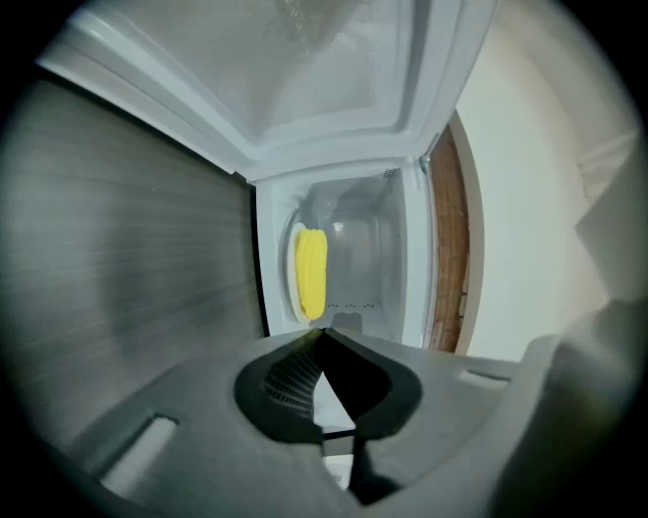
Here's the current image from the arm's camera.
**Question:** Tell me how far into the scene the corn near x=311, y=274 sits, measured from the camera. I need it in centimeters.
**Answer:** 24

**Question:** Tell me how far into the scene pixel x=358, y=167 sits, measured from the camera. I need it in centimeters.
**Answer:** 17

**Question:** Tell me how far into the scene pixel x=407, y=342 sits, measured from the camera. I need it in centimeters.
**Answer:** 18

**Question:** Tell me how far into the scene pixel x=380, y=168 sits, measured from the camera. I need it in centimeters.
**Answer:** 17

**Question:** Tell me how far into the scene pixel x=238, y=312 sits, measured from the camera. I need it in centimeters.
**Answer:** 19

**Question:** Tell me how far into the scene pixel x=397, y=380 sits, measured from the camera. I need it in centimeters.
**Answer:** 5

